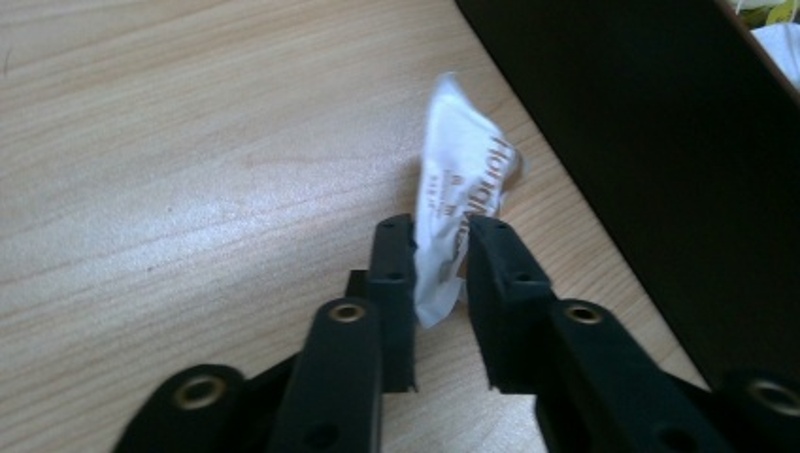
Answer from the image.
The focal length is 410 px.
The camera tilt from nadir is 19 degrees.
